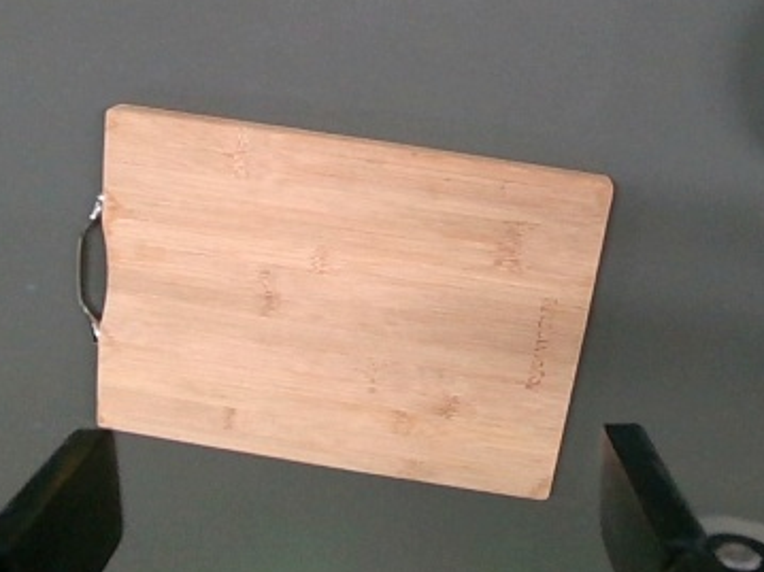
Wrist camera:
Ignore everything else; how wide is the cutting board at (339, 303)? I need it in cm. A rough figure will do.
approximately 32 centimetres

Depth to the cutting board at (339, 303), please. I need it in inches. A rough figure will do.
approximately 22 inches

